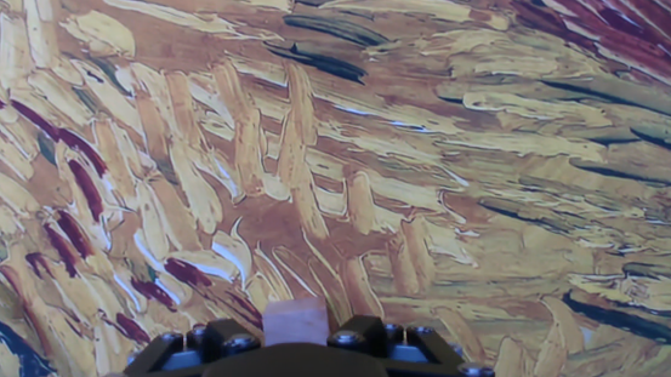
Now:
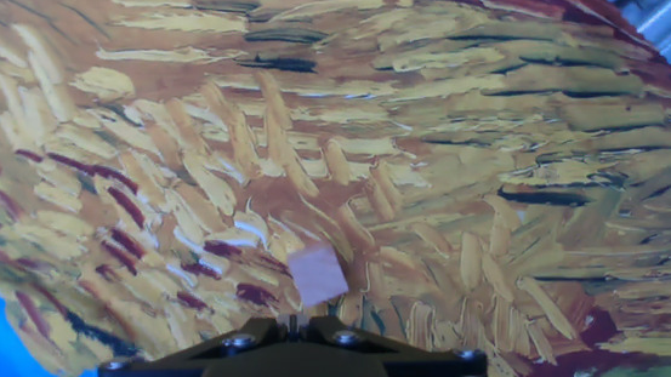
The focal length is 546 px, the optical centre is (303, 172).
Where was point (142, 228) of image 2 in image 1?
[97, 221]
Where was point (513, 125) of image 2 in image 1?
[603, 214]
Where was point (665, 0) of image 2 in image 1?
out of view
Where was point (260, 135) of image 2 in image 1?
[273, 143]
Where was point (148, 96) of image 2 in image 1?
[149, 61]
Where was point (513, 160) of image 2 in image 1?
[593, 260]
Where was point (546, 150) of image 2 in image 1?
[640, 259]
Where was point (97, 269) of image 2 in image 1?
[28, 256]
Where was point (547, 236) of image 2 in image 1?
[615, 373]
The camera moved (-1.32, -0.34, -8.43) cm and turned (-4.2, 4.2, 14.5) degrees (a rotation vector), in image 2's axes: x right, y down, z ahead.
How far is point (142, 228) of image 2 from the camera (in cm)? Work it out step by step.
In image 1: (97, 221)
Lens distortion: small
With the camera's turn undone = (97, 221) rotated by (4.2, -4.2, -14.5) degrees = (66, 238)
Parallax in x = 66 - 142 = -76 px
Pixels from centre = 66 - 303 = -237 px
Depth = (focal length * move right - pixels from centre * move ahead) / parallax = (546 * (-1.32) - (-237) * (-8.43)) / (-76) = (-720.72 - 1997.91) / (-76) = -2718.63 / (-76) = 35.8 cm
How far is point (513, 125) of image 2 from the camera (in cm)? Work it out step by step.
In image 1: (603, 214)
Lens distortion: small
With the camera's turn undone = (603, 214) rotated by (4.2, -4.2, -14.5) degrees = (550, 105)
Parallax in x = 550 - 513 = 37 px
Pixels from centre = 550 - 303 = 247 px
Depth = (focal length * move right - pixels from centre * move ahead) / parallax = (546 * (-1.32) - 247 * (-8.43)) / 37 = (-720.72 - (-2082.21)) / 37 = 1361.49 / 37 = 36.8 cm
